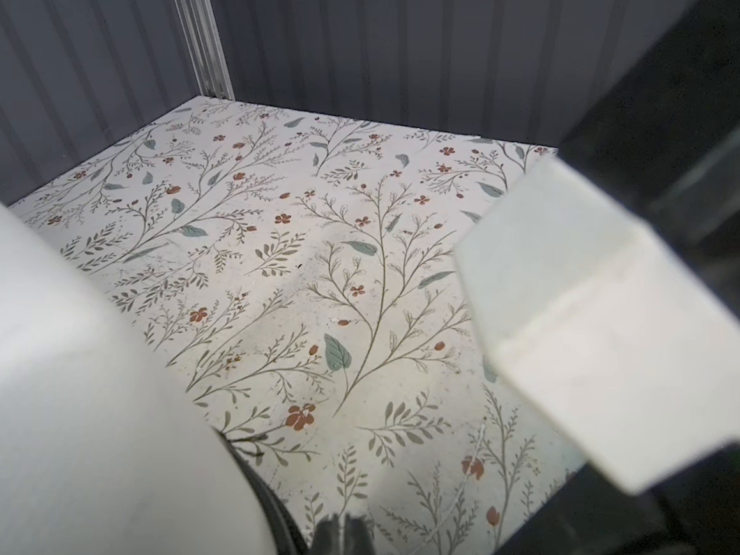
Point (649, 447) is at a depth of 4.9 cm.
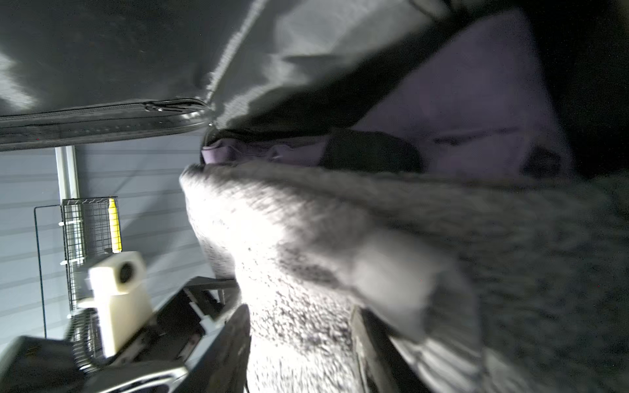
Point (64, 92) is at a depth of 17.2 cm.
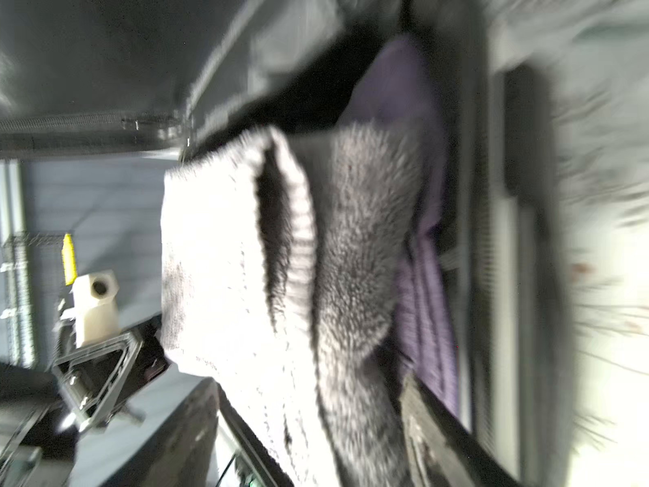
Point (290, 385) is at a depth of 12.0 cm.
